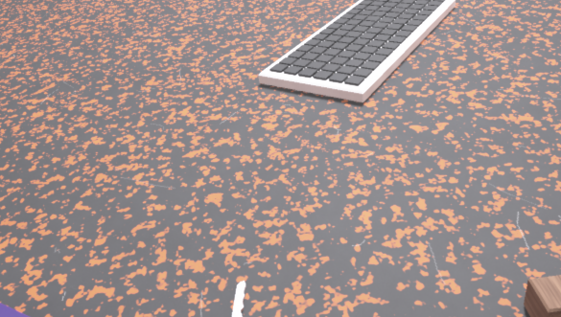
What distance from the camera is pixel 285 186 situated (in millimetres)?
434

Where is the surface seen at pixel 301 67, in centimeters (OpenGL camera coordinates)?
(2.4, 10.2, -58.2)

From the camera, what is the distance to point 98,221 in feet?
1.40

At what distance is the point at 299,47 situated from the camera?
0.63 meters

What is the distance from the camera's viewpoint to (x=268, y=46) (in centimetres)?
68.9

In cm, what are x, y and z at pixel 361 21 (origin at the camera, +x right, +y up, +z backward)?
(10.6, 18.0, -68.0)

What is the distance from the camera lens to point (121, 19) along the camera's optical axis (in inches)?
33.86

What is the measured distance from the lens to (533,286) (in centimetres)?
29.4

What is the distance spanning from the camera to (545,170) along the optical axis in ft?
1.34

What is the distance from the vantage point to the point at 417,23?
0.65m

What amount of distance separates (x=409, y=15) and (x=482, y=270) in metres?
0.43

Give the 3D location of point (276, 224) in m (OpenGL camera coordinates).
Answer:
(-0.003, -0.049, -0.397)

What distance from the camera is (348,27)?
667 mm
